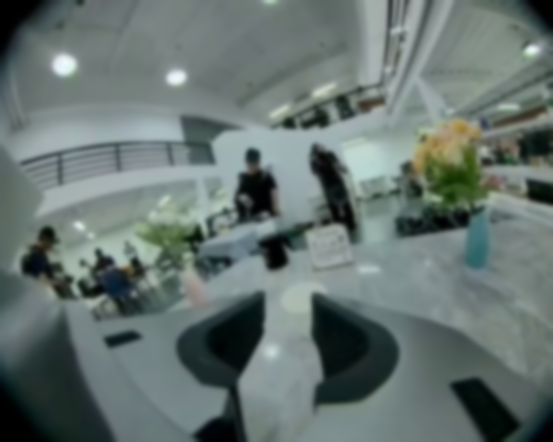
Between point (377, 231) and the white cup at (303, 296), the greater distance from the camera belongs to point (377, 231).
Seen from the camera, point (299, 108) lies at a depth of 4.9 metres.
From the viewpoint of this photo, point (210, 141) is 4.8 metres away.
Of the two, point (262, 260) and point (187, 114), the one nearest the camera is point (262, 260).
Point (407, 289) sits 0.2 metres from the camera.
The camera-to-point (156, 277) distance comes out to 3.1 metres.
